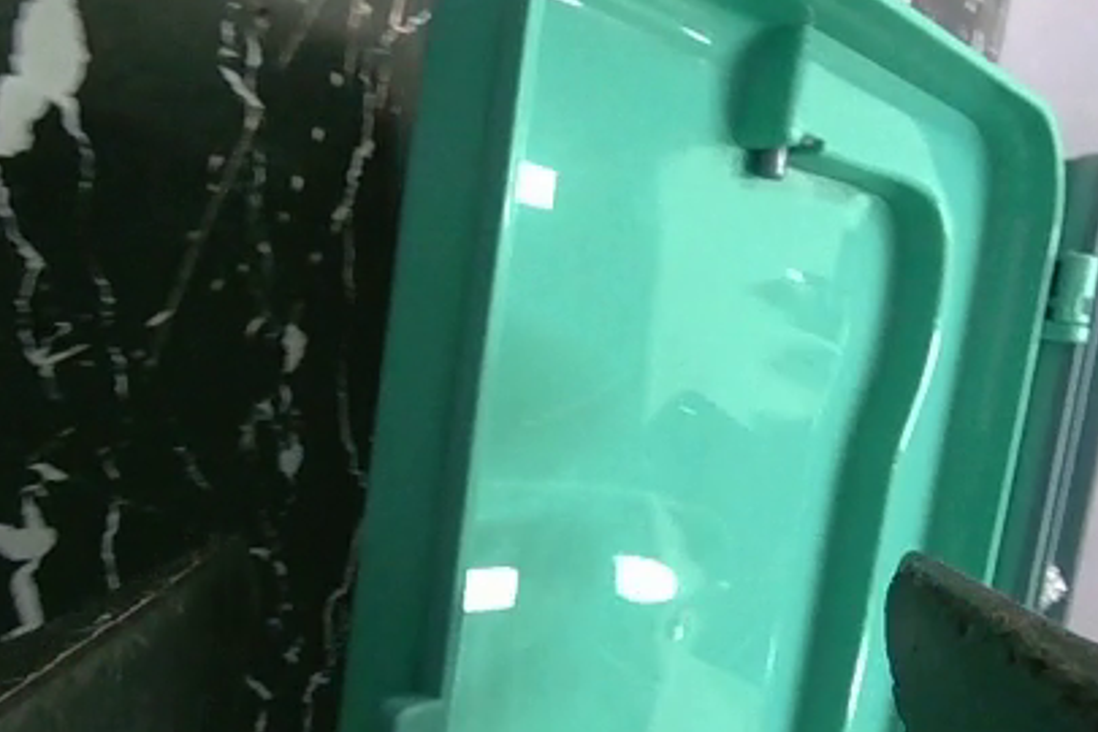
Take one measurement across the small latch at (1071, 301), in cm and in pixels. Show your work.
True size ~ 1.8 cm
Opposite edges: (1065, 340), (1079, 254)
Apparent size = sqrt((1079 - 1065)**2 + (340 - 254)**2) = 87 px
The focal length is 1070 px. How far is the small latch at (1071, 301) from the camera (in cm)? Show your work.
Distance = focal length * true size / apparent size = 1070 * 1.8 / 87 = 22.1 cm
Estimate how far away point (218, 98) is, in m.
0.178
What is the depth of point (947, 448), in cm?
23.1
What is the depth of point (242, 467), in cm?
19.8
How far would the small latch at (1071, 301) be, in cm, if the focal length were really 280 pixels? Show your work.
Distance = focal length * true size / apparent size = 280 * 1.8 / 87 = 5.8 cm
